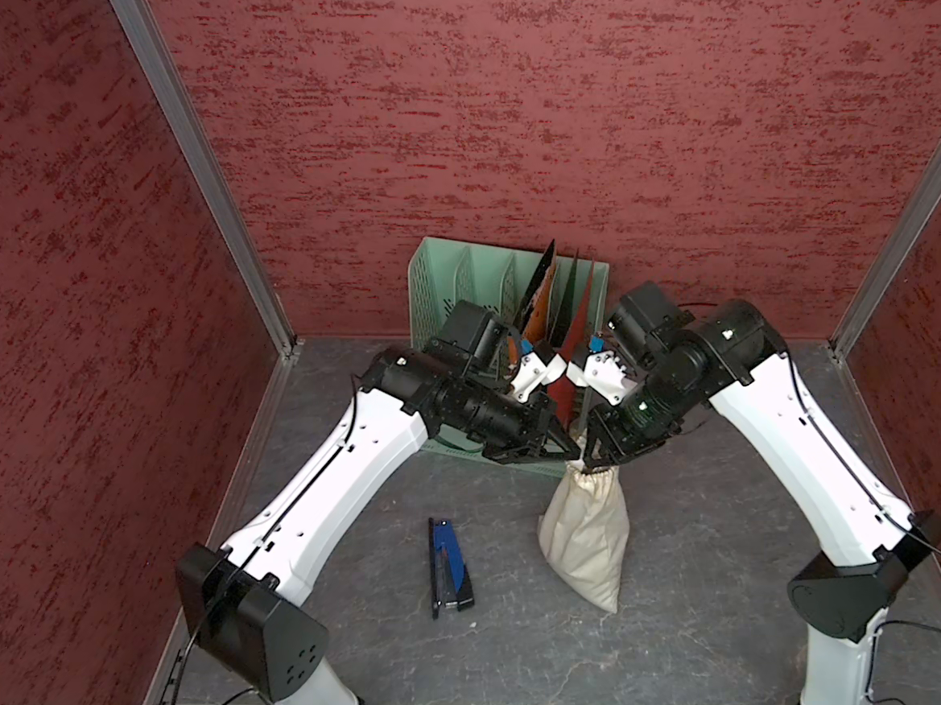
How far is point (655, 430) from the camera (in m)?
0.62
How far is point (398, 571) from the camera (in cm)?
91.6
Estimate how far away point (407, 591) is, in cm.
89.3
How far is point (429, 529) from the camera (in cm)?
92.9
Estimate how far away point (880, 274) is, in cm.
110.8
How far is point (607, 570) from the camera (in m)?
0.83
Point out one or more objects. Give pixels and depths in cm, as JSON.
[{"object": "blue black stapler", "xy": [451, 587], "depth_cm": 87.2}, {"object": "black folder", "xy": [521, 312], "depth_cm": 84.2}, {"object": "orange folder", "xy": [541, 302], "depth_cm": 86.8}]
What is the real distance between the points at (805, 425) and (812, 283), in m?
0.80
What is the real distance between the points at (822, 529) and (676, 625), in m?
0.44
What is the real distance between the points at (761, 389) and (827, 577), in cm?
17.2
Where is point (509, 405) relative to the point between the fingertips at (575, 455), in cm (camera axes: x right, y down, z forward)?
-7.8, -6.2, -6.9
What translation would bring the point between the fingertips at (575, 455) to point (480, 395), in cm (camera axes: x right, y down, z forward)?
-10.7, -7.3, -9.0
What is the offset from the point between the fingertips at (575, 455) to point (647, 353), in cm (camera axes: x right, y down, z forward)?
6.3, -11.4, -12.7
